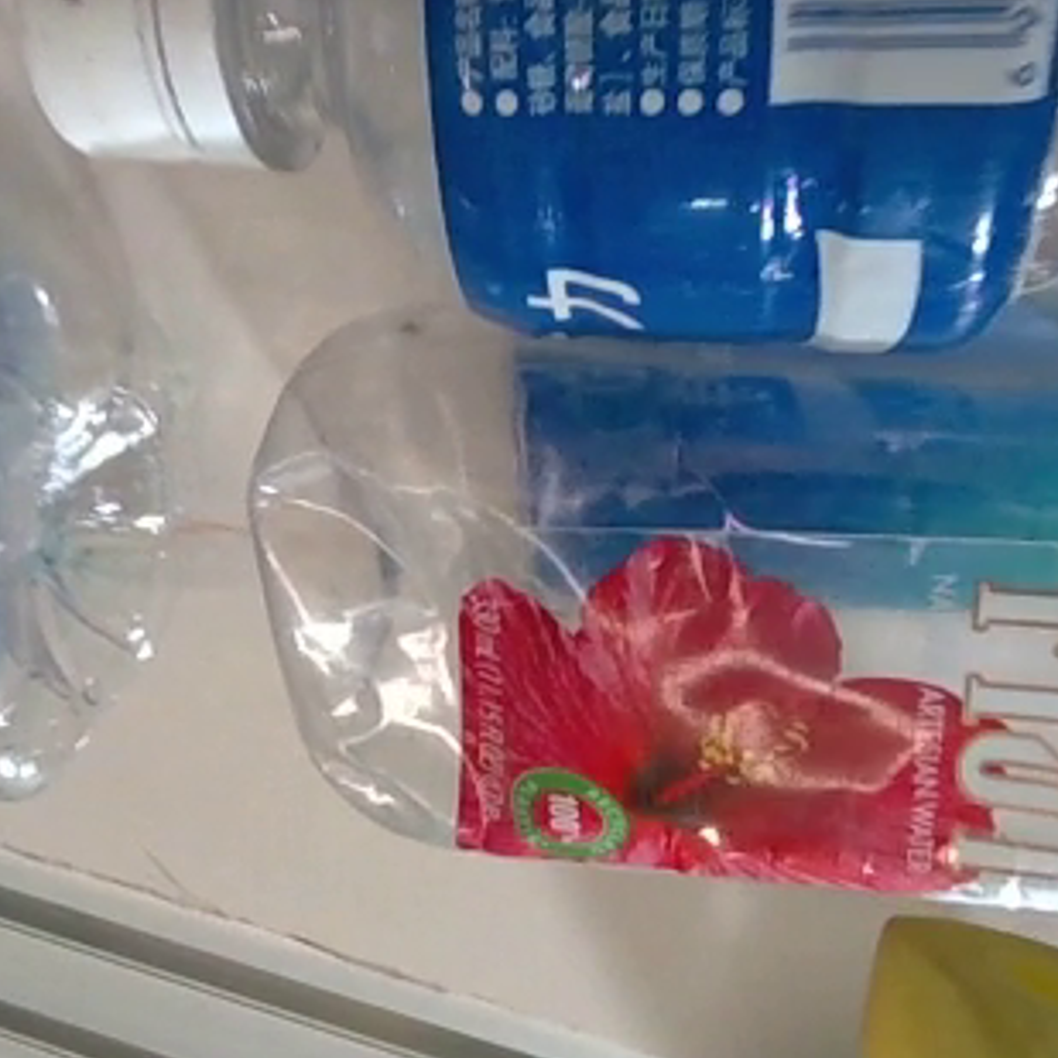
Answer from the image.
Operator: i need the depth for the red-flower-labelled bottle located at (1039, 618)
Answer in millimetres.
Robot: I'd say 112 mm.
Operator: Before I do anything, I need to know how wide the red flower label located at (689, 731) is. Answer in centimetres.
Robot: Around 4.8 cm across.
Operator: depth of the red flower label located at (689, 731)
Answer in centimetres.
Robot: Roughly 12.9 cm from the viewpoint.
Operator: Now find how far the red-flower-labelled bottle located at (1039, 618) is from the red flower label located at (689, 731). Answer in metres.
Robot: Looks like 0.033 m.
